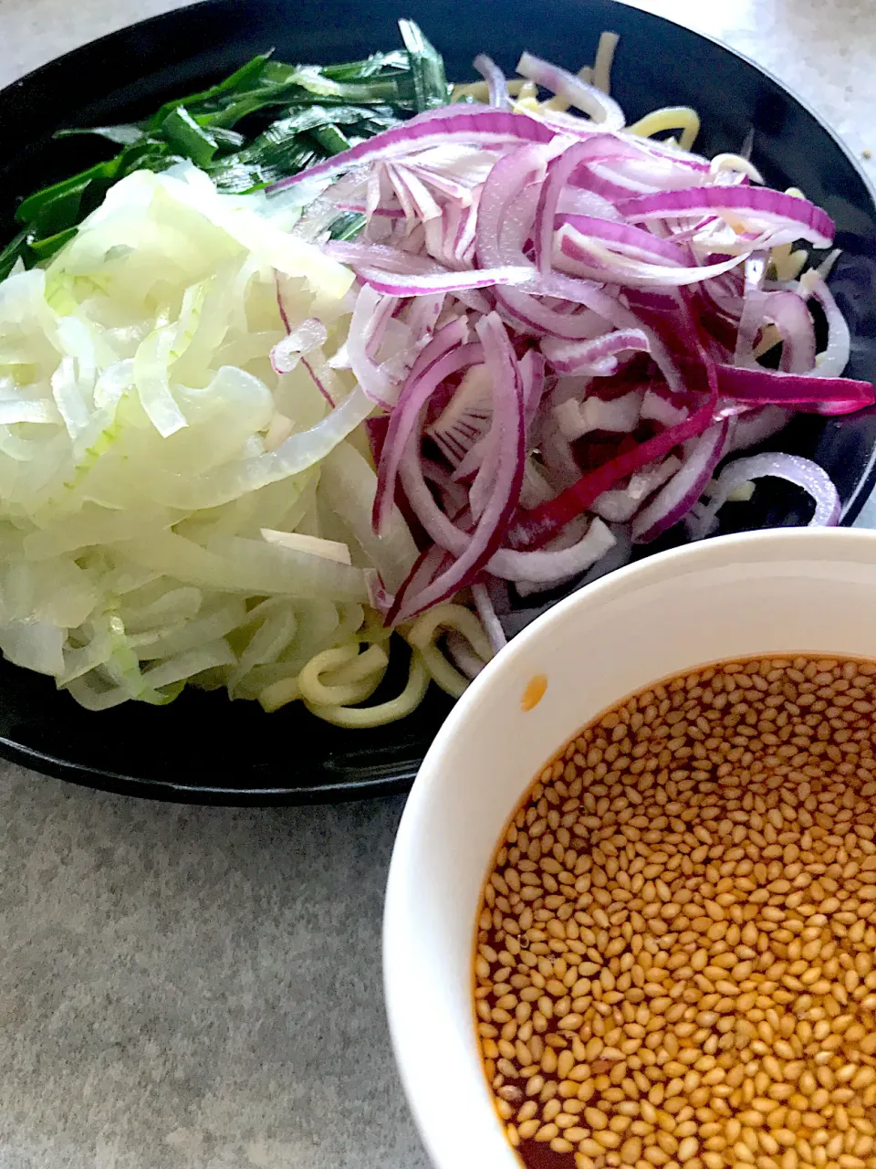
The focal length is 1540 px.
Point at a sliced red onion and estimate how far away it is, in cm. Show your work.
Position in the image: (500, 482)
Endpoints: (437, 604), (497, 316)
Span in pixels = sqrt((497 - 437)^2 + (604 - 316)^2) = 294 px
Actual span ≈ 6.2 cm
Distance = focal length * actual span / span in pixels = 1540 * 6.2 / 294 = 32.5 cm
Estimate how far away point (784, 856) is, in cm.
26.3
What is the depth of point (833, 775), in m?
0.268
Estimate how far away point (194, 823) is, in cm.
33.1
